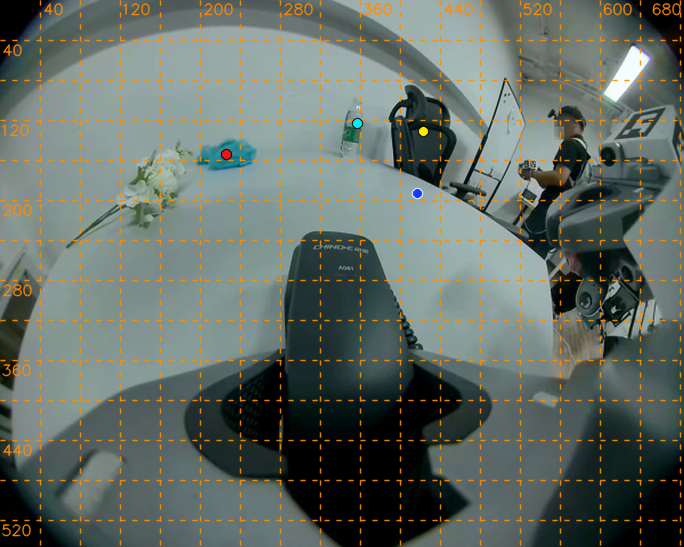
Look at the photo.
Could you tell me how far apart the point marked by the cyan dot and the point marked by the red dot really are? approx 43.6 centimetres
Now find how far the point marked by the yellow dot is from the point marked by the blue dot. Close to 71.7 centimetres.
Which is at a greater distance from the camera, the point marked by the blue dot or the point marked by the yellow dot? The point marked by the yellow dot is further.
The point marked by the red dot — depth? Roughly 36.1 centimetres from the viewpoint.
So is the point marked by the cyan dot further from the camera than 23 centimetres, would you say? Yes.
